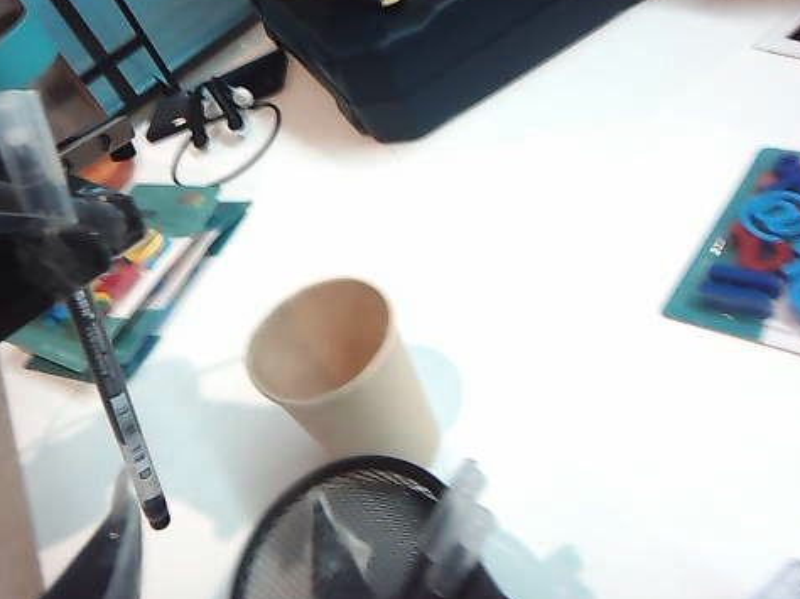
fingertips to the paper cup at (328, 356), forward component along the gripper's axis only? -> 23.8 centimeters
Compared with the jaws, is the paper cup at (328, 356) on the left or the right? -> right
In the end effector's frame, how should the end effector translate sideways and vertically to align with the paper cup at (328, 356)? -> right by 2.3 centimeters; down by 18.8 centimeters
